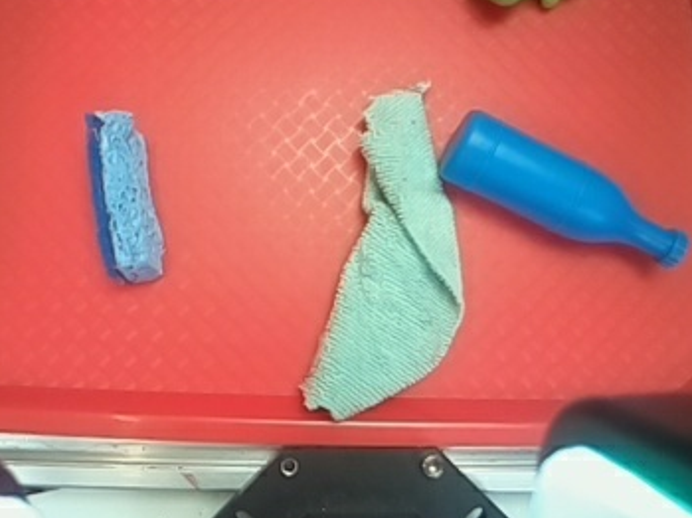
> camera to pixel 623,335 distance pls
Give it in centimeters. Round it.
Its depth is about 29 centimeters.
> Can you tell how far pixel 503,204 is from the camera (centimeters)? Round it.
The depth is 27 centimeters.
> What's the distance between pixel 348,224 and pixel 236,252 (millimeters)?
It comes to 50 millimeters.
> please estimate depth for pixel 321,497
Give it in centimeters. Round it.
It's about 25 centimeters away.
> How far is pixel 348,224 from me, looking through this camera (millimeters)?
Roughly 282 millimeters from the viewpoint.
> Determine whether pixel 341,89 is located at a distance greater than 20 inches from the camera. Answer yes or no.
no
